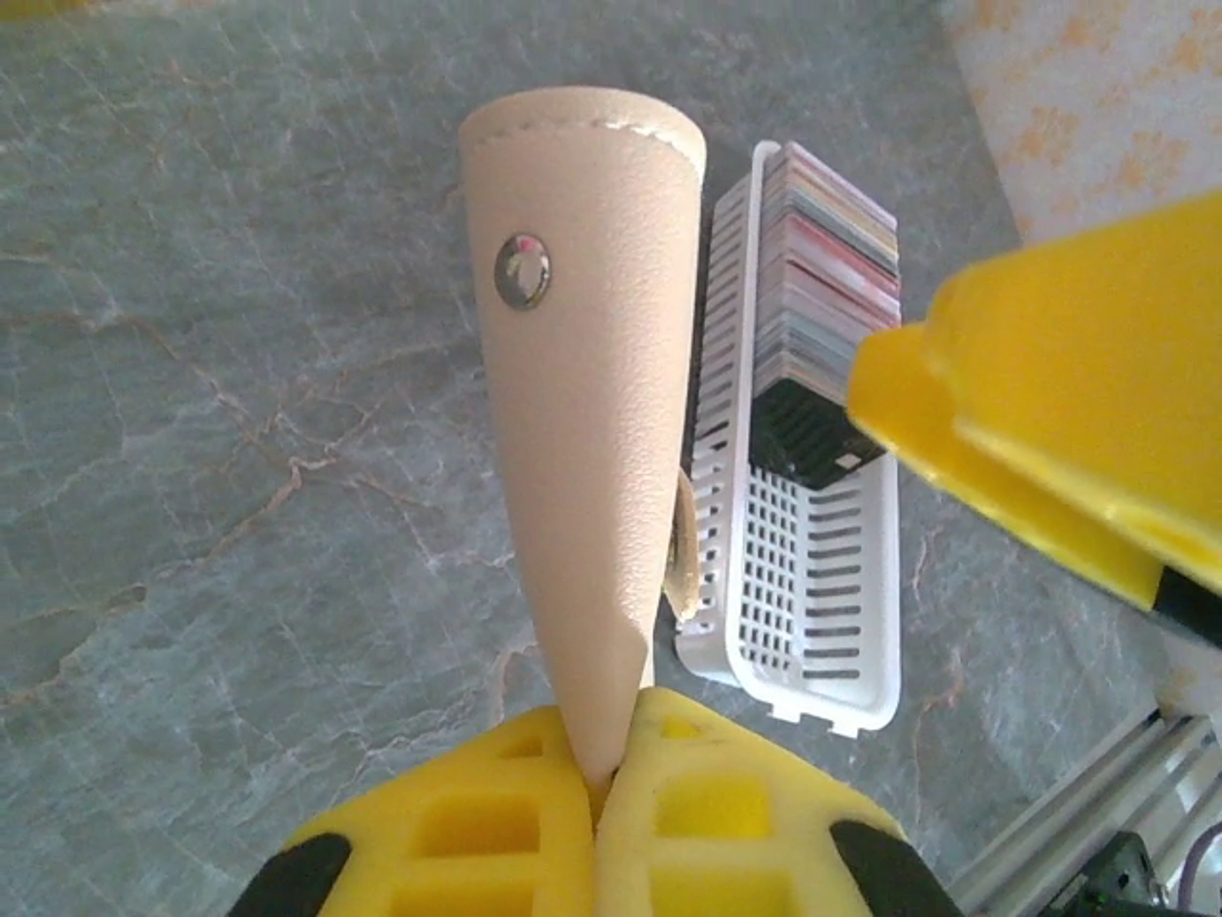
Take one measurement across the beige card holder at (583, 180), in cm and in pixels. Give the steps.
Actual span: about 5.9 cm
Edges: (577, 88), (633, 704)
Apparent span = sqrt((633 - 577)^2 + (704 - 88)^2) = 619 px
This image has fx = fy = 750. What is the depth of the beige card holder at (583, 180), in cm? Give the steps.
Distance = focal length * actual span / apparent span = 750 * 5.9 / 619 = 7.1 cm
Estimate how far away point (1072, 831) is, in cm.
45.3
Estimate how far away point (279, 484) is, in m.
0.230
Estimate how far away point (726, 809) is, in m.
0.072
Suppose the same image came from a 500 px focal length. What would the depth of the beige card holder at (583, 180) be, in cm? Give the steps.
Distance = focal length * actual span / apparent span = 500 * 5.9 / 619 = 4.8 cm
